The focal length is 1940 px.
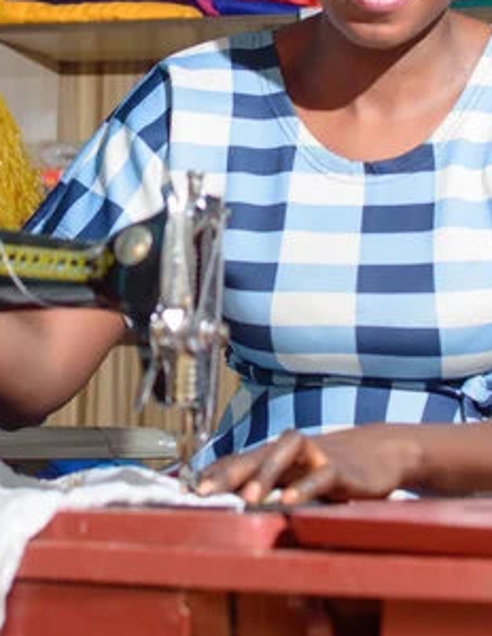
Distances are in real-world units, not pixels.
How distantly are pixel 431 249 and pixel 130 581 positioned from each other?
0.71 meters

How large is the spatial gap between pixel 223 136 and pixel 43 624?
0.80 meters

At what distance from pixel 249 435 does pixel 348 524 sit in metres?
0.73

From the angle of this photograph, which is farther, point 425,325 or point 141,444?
point 141,444

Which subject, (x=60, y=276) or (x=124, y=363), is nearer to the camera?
(x=60, y=276)

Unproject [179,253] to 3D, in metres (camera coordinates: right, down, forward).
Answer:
(-0.04, -0.04, 1.26)

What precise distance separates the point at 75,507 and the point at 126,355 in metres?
2.65

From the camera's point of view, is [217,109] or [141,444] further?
[141,444]

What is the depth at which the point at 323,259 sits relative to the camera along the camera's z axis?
1681 mm

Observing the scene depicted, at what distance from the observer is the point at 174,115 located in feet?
5.83

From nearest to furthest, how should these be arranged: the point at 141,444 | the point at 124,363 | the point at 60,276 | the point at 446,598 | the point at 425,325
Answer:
the point at 446,598 < the point at 60,276 < the point at 425,325 < the point at 141,444 < the point at 124,363

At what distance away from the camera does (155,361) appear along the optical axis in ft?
4.17

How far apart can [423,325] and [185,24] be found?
6.64 feet

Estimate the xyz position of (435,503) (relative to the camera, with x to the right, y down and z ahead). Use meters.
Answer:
(0.11, 0.11, 1.13)

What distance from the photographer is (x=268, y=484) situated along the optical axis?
1.17 m

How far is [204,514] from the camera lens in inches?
40.8

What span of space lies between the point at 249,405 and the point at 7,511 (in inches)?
27.9

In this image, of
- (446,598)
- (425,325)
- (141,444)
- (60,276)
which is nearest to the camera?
(446,598)

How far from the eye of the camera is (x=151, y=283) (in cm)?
127

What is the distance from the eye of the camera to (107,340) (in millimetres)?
1699

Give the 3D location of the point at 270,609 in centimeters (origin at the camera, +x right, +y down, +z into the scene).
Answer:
(1, 15, 102)

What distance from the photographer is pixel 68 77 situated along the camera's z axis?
13.0ft

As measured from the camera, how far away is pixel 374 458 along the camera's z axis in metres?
1.30
